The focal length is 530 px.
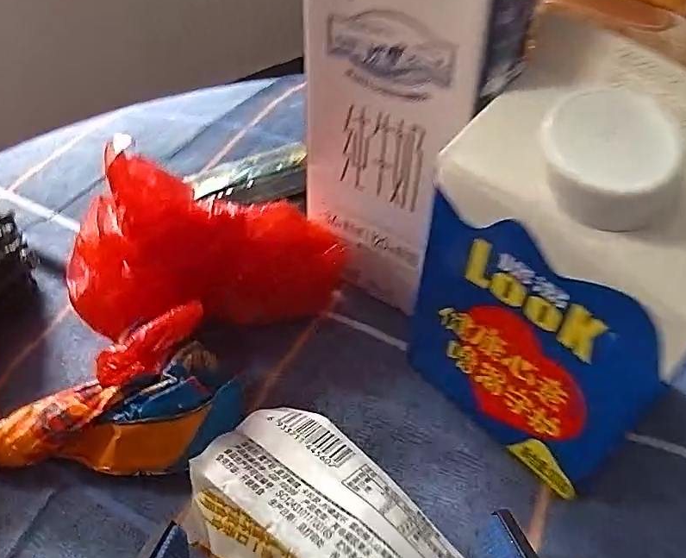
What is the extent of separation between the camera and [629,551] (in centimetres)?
12.2

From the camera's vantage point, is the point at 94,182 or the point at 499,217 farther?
the point at 94,182

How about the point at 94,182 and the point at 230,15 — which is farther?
the point at 230,15

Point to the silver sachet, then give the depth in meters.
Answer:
(335, 538), 0.107 meters

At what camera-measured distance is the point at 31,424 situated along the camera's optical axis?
5.10 inches

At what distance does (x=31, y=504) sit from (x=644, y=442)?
0.643 feet

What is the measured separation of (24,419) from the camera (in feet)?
0.430

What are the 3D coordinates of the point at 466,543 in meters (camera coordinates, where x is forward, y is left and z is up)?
(0.127, -0.034, -0.070)

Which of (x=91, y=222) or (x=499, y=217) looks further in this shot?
(x=91, y=222)

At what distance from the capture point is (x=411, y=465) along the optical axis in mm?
145

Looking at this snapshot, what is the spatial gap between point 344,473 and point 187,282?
0.070 meters

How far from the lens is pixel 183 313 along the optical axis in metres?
0.125

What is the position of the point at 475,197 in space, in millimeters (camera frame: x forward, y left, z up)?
(122, -31, 20)

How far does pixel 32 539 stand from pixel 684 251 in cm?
18.2

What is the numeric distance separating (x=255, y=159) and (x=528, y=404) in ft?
0.534

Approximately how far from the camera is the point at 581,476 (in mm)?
130

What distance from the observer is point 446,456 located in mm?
148

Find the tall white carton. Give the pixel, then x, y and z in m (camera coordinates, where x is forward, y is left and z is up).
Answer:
(386, 80), at (0.140, -0.012, 0.055)

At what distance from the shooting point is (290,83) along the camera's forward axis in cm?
30.8
